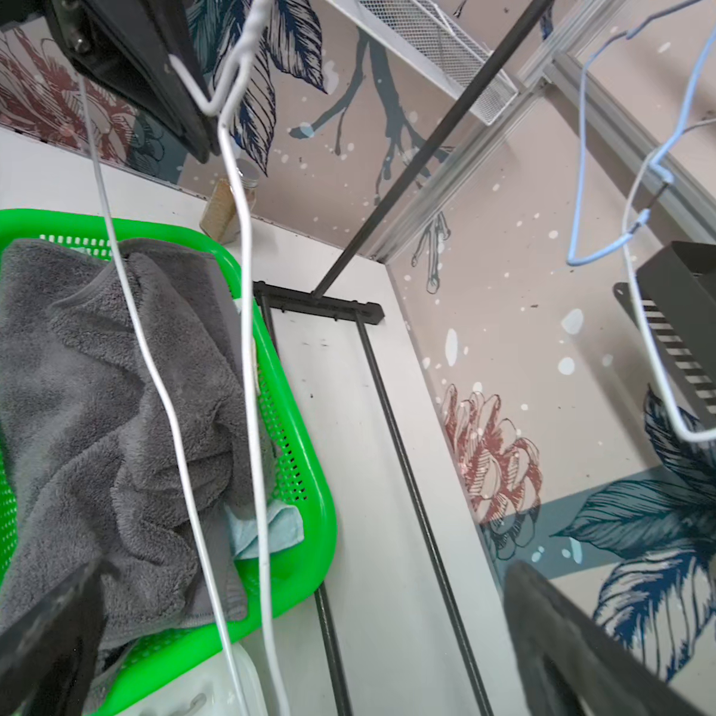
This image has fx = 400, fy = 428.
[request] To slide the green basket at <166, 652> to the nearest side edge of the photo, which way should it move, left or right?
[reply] left
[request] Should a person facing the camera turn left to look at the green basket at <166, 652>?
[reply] no
